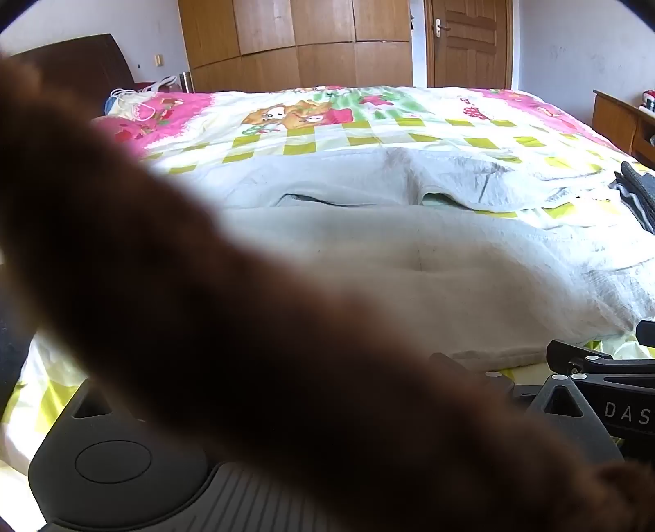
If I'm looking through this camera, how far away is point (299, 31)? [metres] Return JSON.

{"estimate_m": 1.631}

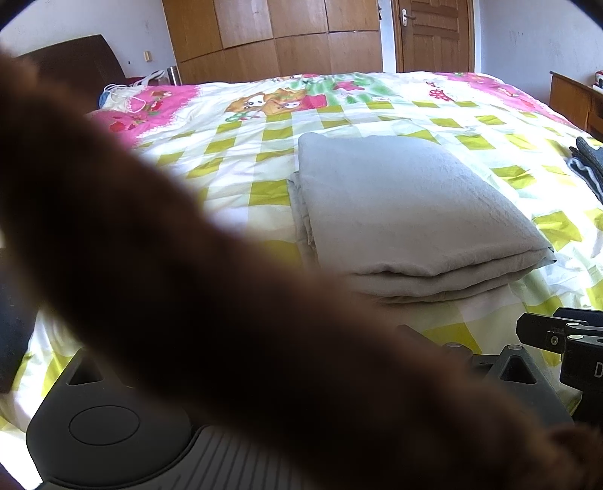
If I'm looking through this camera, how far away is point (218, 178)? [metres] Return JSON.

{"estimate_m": 0.353}

